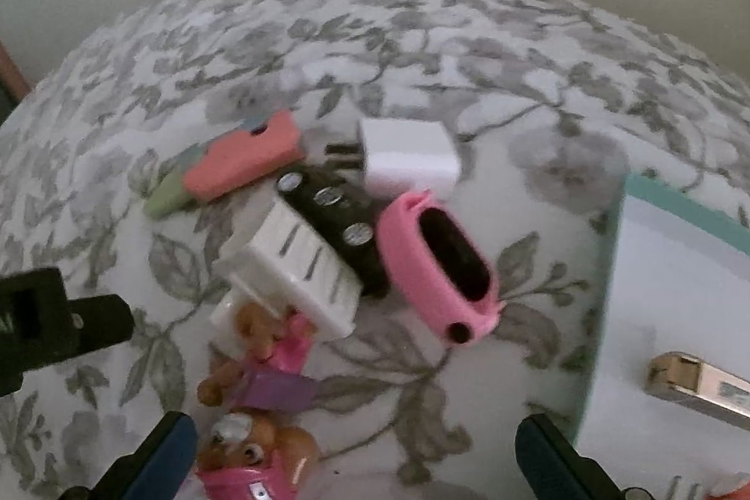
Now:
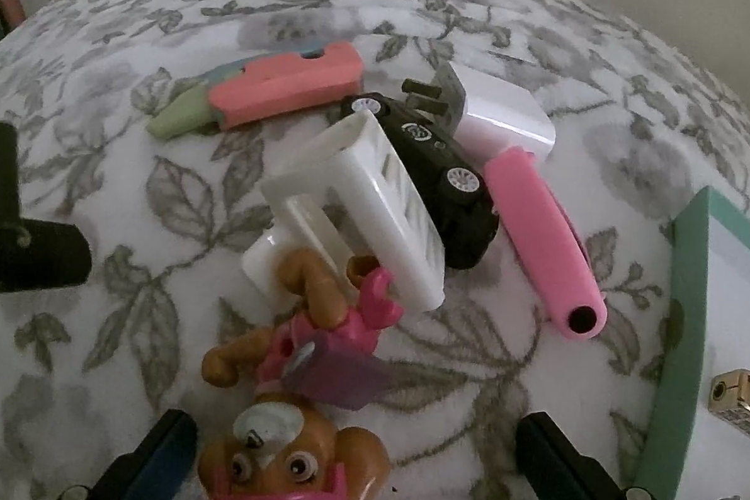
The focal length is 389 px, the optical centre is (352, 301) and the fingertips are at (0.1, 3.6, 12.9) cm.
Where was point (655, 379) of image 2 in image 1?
[577, 368]
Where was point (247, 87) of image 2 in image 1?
[211, 168]
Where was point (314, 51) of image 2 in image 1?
[260, 125]
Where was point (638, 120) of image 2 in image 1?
[565, 118]
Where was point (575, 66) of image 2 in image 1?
[507, 74]
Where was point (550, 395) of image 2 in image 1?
[464, 392]
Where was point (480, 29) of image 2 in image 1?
[411, 62]
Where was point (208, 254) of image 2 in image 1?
[198, 310]
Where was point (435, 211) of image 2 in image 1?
[347, 258]
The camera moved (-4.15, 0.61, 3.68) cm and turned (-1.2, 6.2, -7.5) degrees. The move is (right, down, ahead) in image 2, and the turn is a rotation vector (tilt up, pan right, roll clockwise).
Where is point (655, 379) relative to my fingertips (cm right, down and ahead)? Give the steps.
Same point in image 1: (577, 368)
Lens distortion: too large to triangulate
Estimated depth ≈ 11.2 cm
Right of the camera ≈ 11.5 cm
Down from the camera ≈ 3.0 cm
From the fingertips = (right, down, depth) - fingertips = (11.5, 3.0, 11.2) - (0.1, 3.6, 12.9) = (11.4, -0.6, -1.7) cm
Between the fingers? no
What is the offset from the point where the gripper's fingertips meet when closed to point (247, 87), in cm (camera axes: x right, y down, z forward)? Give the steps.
Same point in image 1: (211, 168)
Lens distortion: noticeable, but triangulation still works here
Corrected for the turn = (211, 168) rotated by (1.2, -6.2, 7.5) degrees = (181, 132)
Shift in x = 181 - 247 = -66 px
Pixels from centre = 181 - 352 = -171 px
Depth = (focal length · move right - pixels from centre · move ahead) / shift = (389 · (-4.15) - (-171) · 3.68) / (-66) = (-1614.35 - (-629.28)) / (-66) = -985.07 / (-66) = 14.9 cm
Right of the camera ≈ -4.6 cm
Down from the camera ≈ -9.5 cm
From the fingertips = (right, down, depth) - fingertips = (-4.6, -9.5, 14.9) - (0.1, 3.6, 12.9) = (-4.7, -13.1, 2.0) cm
Between the fingers? no
